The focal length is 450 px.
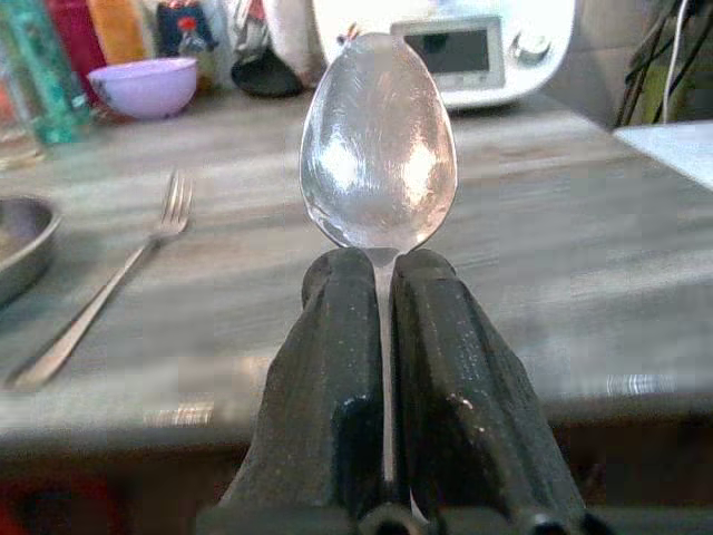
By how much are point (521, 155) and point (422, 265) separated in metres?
0.318

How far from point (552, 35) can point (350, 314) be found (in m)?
0.511

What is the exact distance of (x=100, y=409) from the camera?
0.183m

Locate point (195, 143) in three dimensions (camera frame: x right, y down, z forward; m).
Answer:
(-0.180, -0.133, 0.511)

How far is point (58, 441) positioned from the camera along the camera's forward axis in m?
0.182

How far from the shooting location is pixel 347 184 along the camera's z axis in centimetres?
12.5

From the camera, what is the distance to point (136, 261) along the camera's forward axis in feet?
0.928

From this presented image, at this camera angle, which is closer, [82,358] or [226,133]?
[82,358]

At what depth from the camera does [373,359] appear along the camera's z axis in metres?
0.063

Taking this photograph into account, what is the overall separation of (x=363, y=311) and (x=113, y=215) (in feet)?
1.106

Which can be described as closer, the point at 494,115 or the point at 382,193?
the point at 382,193

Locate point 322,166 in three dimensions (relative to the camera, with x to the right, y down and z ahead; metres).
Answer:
(-0.009, -0.027, 0.129)

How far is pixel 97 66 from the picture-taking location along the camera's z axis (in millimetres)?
650

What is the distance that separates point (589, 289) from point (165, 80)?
1.860 ft

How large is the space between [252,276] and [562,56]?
413 mm

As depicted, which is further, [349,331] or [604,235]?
[604,235]

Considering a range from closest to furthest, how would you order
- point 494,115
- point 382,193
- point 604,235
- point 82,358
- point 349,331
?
point 349,331 < point 382,193 < point 82,358 < point 604,235 < point 494,115

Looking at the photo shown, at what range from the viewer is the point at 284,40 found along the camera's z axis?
0.678 metres

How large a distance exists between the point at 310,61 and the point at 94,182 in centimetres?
39.4

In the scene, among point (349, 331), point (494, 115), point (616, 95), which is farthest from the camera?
point (616, 95)

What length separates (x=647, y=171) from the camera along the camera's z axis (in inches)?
12.62

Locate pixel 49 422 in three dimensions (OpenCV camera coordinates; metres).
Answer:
(-0.122, 0.064, 0.181)

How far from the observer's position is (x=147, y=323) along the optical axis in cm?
22.6
